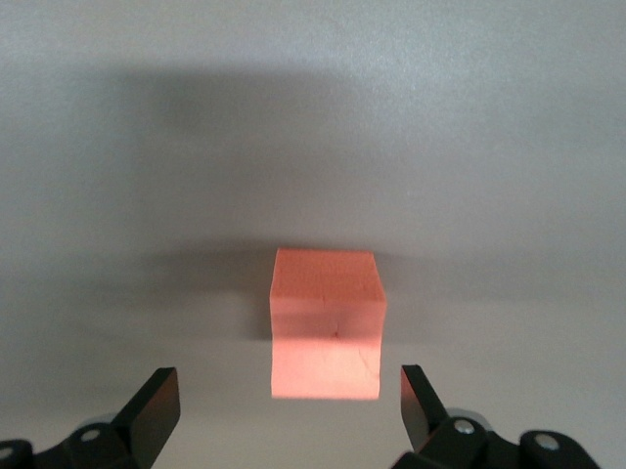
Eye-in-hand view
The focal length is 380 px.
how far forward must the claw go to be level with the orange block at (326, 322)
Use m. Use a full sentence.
In the gripper's forward direction, the gap from the tips to the orange block at (326, 322) measures 0.028 m.
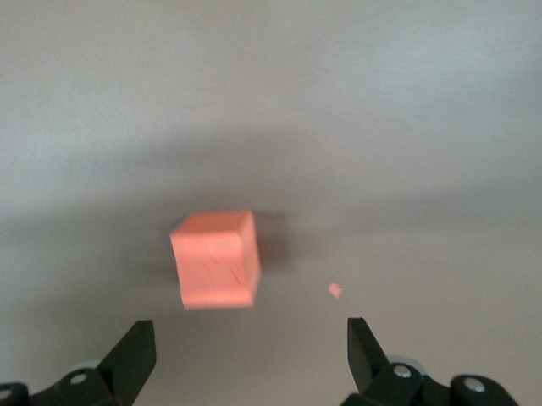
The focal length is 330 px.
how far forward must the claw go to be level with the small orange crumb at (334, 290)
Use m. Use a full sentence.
In the gripper's forward direction, the gap from the tips to the small orange crumb at (334, 290) measures 0.157 m.
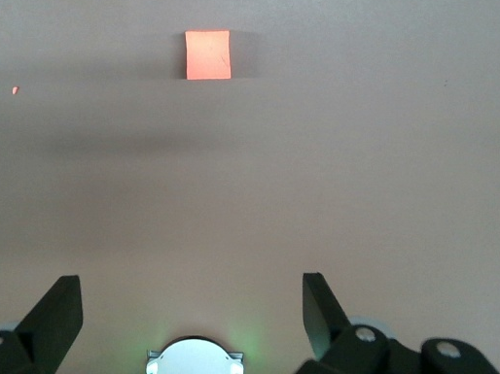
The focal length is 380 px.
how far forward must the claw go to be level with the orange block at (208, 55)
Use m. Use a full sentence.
In the gripper's forward direction, the gap from the tips to the orange block at (208, 55) measures 0.355 m.
